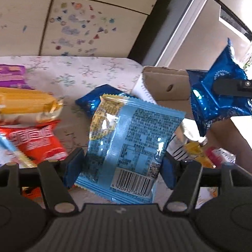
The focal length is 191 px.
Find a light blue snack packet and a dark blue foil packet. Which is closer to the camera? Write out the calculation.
Light blue snack packet: pixel (130, 147), depth ≈ 12.3 cm
Dark blue foil packet: pixel (212, 93), depth ≈ 17.6 cm
Compare the depths: 12.3 < 17.6
Closer to the camera: light blue snack packet
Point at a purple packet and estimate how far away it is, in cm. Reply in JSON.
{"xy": [3, 77], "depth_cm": 25.6}
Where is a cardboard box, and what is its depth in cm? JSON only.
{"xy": [163, 86], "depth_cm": 37.3}
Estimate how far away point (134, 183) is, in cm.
12.0
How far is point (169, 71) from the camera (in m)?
0.35
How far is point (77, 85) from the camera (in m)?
0.36
